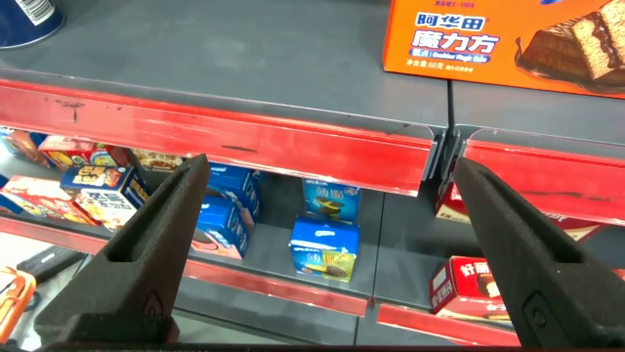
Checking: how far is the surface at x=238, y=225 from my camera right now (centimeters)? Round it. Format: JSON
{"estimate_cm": 55}
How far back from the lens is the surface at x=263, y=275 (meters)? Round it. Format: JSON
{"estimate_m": 0.58}
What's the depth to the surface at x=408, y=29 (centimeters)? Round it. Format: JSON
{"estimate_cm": 20}
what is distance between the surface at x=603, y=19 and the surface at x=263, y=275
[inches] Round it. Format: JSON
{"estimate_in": 21}
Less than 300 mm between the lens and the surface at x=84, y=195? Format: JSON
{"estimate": false}
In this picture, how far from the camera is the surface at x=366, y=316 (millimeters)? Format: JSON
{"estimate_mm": 653}
